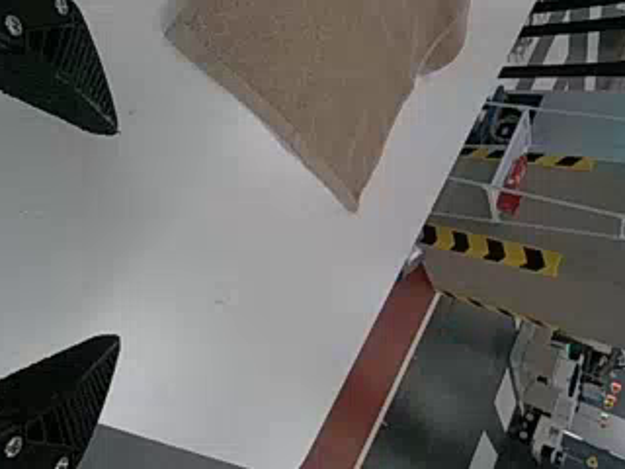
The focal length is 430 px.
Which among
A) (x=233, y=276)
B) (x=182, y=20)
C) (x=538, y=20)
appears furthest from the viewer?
(x=538, y=20)

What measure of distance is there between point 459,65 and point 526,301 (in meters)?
2.27

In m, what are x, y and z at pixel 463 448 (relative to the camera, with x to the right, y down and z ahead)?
(1.829, 2.606, 5.277)

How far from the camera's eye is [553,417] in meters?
8.14

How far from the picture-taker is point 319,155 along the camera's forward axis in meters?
0.48

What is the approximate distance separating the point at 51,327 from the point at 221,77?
23.6 centimetres

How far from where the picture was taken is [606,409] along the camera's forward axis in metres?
7.65

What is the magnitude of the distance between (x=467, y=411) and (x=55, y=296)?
5.47 metres

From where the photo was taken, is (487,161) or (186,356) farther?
(487,161)

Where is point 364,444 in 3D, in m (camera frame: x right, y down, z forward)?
(0.340, 1.409, 2.868)

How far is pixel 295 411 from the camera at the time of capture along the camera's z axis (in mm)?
561

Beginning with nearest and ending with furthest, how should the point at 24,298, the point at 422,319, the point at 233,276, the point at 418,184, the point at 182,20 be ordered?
1. the point at 24,298
2. the point at 182,20
3. the point at 233,276
4. the point at 418,184
5. the point at 422,319

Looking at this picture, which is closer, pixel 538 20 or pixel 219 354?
pixel 219 354

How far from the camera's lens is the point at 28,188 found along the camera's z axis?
10.17 inches

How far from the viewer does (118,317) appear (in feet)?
1.08

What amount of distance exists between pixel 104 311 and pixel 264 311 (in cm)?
18.6

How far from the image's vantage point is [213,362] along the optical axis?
423mm

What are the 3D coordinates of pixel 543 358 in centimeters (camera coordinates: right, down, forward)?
(347.1, 187.1, 661.3)

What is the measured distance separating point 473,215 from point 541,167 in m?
0.49

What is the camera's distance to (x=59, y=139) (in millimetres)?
267

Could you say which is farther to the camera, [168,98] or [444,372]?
[444,372]

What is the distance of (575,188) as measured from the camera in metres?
2.37

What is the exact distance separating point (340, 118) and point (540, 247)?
2.12 metres
